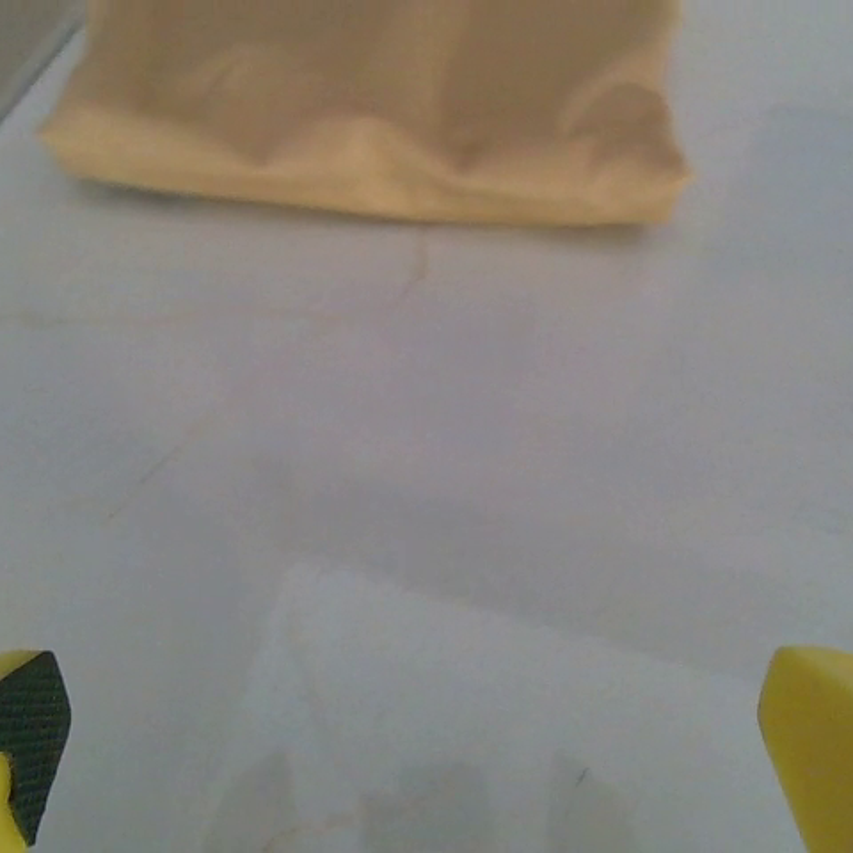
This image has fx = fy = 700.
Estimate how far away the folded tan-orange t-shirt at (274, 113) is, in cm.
23.0
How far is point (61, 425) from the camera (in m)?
0.207
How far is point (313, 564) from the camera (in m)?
0.184
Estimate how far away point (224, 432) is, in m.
0.204
